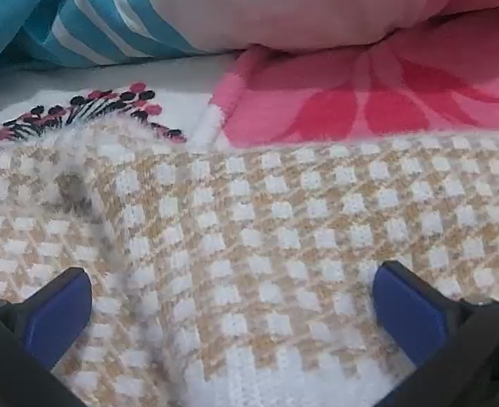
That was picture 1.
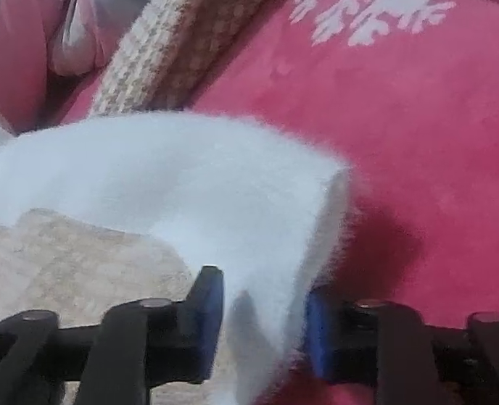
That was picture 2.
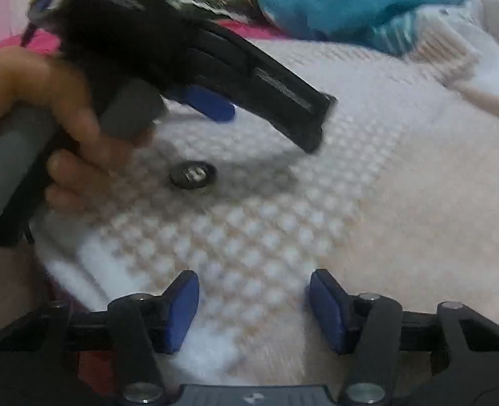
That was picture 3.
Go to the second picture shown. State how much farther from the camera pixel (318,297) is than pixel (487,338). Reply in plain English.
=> Measured from the camera, pixel (318,297) sits behind pixel (487,338) by 1.1 inches.
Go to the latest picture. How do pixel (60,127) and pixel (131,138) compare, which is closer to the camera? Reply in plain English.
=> The nearer to the camera, of pixel (60,127) and pixel (131,138), is pixel (60,127).
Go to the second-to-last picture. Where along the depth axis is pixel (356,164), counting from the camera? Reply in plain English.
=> The camera is separated from pixel (356,164) by 7.8 inches.
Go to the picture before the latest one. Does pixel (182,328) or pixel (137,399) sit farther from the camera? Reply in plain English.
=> Between pixel (182,328) and pixel (137,399), the object deeper in the scene is pixel (182,328).
